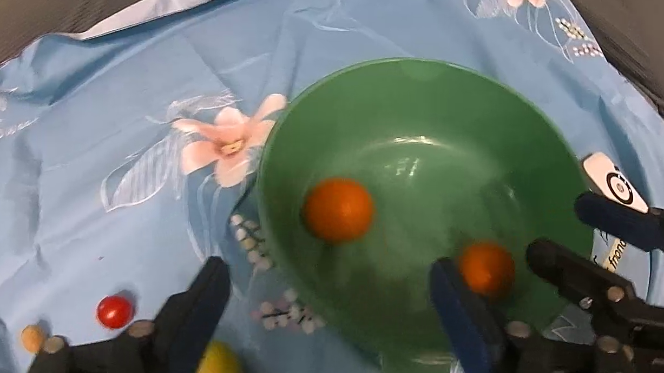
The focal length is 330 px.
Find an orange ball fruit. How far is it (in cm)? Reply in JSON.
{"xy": [337, 207], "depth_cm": 21.2}
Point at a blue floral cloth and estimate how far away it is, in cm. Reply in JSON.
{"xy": [70, 175], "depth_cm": 25.7}
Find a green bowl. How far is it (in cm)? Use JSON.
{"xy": [455, 158], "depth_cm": 26.6}
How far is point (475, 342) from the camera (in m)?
0.072
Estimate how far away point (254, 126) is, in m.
0.264
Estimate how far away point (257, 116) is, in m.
0.273
